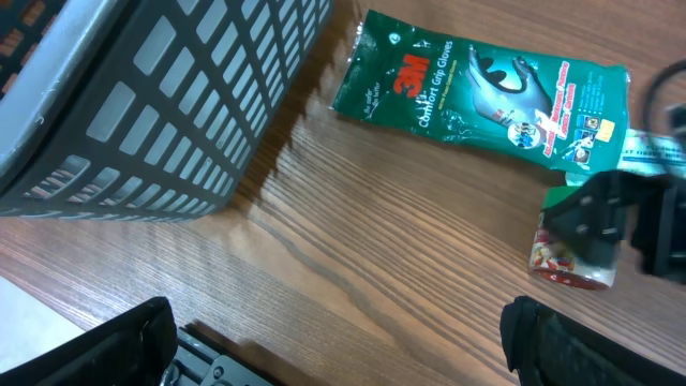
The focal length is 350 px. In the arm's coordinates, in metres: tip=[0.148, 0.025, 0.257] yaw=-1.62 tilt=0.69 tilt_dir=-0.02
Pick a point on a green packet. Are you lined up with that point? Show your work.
Green packet: pixel (530, 105)
Where the gripper would land if lowered vertically: (348, 288)
Offset right in the picture ≈ 0.192 m
Offset up in the picture ≈ 0.188 m
Picture right, in the arm's axes = (cos(yaw), sin(yaw)) = (cos(-1.62), sin(-1.62)) = (-0.049, -0.999)
Picture up, in the arm's axes = (-sin(yaw), cos(yaw)) = (0.999, -0.049)
Move = offset right · picture right + offset up · picture up = 0.192 · (-0.049, -0.999) + 0.188 · (0.999, -0.049) = (0.178, -0.201) m
Target = tip + move = (0.148, 0.025) + (0.178, -0.201) = (0.326, -0.176) m
Length of the move = √(0.178² + (-0.201)²) = 0.268 m
Lined up (within 0.02 m)? 0.268 ≥ 0.02, so no
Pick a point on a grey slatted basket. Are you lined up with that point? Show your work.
Grey slatted basket: pixel (132, 151)
Where the gripper would land if lowered vertically: (348, 288)
Offset right in the picture ≈ -0.111 m
Offset up in the picture ≈ 0.073 m
Picture right, in the arm's axes = (cos(yaw), sin(yaw)) = (cos(-1.62), sin(-1.62)) = (-0.049, -0.999)
Picture up, in the arm's axes = (-sin(yaw), cos(yaw)) = (0.999, -0.049)
Move = offset right · picture right + offset up · picture up = -0.111 · (-0.049, -0.999) + 0.073 · (0.999, -0.049) = (0.078, 0.107) m
Target = tip + move = (0.148, 0.025) + (0.078, 0.107) = (0.226, 0.132) m
Length of the move = √(0.078² + 0.107²) = 0.132 m
Lined up (within 0.02 m)? 0.132 ≥ 0.02, so no
